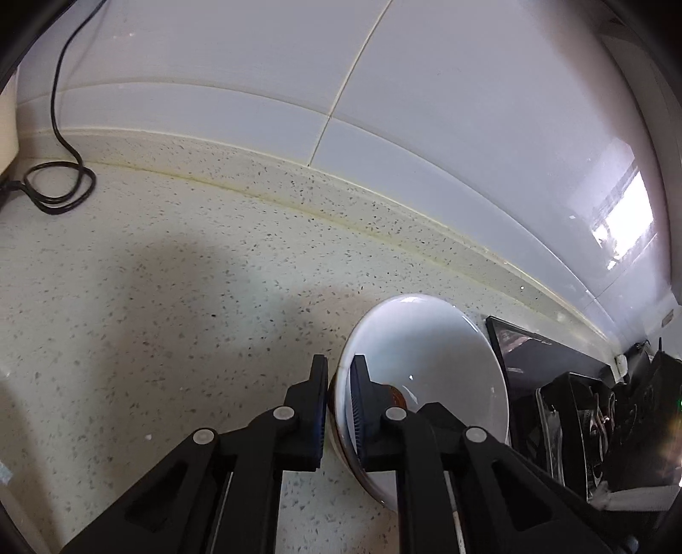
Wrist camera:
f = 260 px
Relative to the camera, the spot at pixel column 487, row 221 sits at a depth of 9 in.
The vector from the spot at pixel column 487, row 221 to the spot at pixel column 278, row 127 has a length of 9 in.
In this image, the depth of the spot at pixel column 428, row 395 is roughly 6 in.
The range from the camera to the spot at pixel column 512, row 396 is 8 in.
